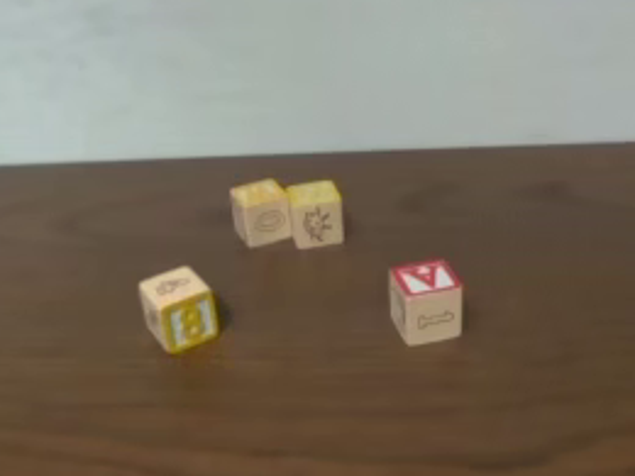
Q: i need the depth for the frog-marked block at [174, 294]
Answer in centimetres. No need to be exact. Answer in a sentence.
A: The frog-marked block at [174, 294] lies at roughly 40cm from the camera.
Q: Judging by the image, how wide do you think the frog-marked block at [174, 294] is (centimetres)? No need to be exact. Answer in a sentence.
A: Measured across, the frog-marked block at [174, 294] comes to 3cm.
